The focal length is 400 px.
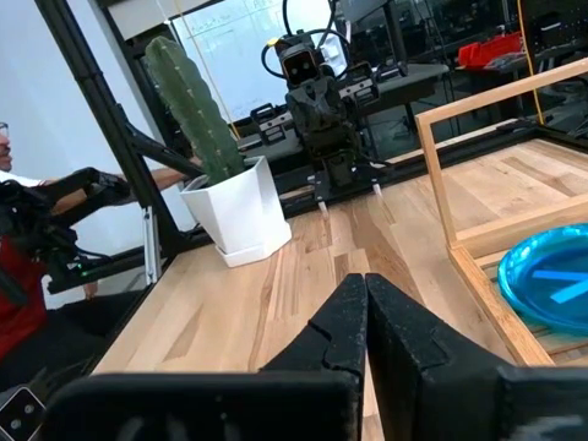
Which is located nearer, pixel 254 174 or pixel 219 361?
pixel 219 361

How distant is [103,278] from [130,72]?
2.81 metres

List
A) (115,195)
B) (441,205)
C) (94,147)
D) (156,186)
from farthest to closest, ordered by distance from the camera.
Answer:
1. (94,147)
2. (115,195)
3. (156,186)
4. (441,205)

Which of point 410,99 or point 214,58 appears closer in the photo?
point 410,99

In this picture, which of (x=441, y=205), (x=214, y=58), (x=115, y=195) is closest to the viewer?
(x=441, y=205)

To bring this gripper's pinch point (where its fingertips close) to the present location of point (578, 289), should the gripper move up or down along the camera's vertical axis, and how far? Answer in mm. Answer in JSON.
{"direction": "down", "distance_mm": 40}

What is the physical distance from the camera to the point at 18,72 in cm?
250.3

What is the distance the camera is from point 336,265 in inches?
20.98

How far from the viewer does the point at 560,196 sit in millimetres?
476

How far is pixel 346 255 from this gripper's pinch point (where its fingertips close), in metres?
0.45

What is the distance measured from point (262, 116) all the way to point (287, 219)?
0.23 metres

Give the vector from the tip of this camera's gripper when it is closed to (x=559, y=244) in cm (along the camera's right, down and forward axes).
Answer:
(24.0, 0.5, 26.1)

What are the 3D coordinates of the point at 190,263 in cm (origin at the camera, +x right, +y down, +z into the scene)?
(-18.2, 7.7, 72.8)

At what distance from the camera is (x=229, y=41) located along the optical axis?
10.806 feet

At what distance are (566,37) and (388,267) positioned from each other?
2.25 m

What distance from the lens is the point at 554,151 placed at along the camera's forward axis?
61.4 cm

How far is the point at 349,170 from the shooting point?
0.76 m

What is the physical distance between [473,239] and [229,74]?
329.8 centimetres

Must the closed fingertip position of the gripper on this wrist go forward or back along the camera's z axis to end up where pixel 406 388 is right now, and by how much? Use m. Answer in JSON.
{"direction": "back", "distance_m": 0.041}

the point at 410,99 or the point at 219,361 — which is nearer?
the point at 219,361

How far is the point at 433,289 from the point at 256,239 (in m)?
0.30

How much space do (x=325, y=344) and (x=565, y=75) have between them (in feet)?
1.35

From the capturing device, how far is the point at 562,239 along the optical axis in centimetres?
37.0

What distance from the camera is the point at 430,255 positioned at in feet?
1.54

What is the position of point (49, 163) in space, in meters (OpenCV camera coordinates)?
(-1.535, -0.360, 2.647)

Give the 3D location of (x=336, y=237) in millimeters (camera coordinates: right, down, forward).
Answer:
(66, 25, 613)

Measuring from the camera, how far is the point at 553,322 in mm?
286
